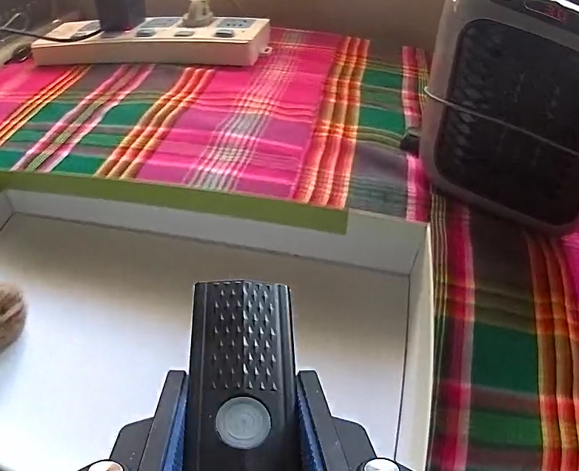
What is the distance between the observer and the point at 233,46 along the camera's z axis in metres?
0.39

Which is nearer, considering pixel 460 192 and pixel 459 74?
pixel 459 74

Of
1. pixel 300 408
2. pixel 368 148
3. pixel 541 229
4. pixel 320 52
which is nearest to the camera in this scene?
pixel 300 408

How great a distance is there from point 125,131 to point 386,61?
0.858 ft

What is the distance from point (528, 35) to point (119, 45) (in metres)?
0.37

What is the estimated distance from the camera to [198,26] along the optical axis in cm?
41.1

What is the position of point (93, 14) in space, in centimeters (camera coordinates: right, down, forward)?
(-28.1, -33.9, 58.1)

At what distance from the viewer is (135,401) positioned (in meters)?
0.17

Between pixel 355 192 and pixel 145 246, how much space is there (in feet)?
0.41

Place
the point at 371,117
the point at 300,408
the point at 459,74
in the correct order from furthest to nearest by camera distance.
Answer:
1. the point at 371,117
2. the point at 459,74
3. the point at 300,408

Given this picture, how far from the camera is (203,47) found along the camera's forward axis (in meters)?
0.39

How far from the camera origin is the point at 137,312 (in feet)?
0.66

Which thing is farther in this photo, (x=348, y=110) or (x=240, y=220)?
(x=348, y=110)

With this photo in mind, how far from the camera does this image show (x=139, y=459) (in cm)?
7.8

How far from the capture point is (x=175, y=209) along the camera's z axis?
8.76 inches

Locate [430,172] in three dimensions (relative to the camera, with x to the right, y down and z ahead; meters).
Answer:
(0.085, -0.038, 0.263)

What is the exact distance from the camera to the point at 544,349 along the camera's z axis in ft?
0.64

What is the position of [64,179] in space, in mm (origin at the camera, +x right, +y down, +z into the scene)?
(-120, -32, 223)

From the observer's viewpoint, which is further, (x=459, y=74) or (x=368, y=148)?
(x=368, y=148)

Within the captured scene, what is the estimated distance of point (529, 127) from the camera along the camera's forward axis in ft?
0.69

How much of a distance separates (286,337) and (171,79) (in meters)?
0.33

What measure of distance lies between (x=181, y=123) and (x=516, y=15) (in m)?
0.23

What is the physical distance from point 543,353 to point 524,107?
123 mm
